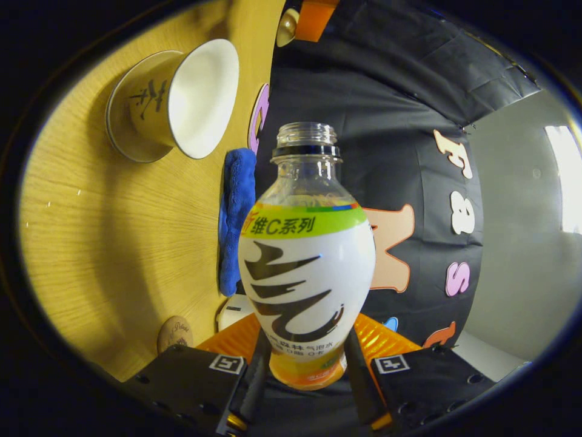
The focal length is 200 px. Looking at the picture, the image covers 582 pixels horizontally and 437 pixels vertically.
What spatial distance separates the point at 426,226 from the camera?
0.725 metres

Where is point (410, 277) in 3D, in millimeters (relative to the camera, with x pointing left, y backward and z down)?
(-498, -673, 283)

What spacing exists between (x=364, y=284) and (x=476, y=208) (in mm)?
1348

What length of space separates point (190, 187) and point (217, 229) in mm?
164

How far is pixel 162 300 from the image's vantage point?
175 millimetres

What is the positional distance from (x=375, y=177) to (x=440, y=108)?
1024 millimetres

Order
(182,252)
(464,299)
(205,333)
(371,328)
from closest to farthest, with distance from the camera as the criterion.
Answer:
(371,328)
(182,252)
(205,333)
(464,299)

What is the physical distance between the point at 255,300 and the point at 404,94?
1.385 meters

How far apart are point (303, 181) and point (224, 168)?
1.149ft

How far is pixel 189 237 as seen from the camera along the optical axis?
0.262 m

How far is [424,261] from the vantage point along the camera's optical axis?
695 millimetres

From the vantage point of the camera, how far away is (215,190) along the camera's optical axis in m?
0.358

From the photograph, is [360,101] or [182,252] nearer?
[182,252]

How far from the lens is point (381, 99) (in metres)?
0.822

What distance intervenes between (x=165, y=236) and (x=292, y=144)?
194mm

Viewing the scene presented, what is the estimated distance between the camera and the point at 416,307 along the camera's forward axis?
64.7cm

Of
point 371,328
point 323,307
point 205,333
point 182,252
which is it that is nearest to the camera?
point 323,307

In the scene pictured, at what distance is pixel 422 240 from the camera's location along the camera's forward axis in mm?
711

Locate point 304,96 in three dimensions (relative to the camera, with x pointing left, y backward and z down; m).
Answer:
(-0.046, -0.782, -0.676)

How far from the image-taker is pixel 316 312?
0.214ft

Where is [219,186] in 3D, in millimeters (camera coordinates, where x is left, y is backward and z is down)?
(146, -376, -74)

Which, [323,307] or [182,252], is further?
[182,252]

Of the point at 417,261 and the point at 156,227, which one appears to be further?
the point at 417,261
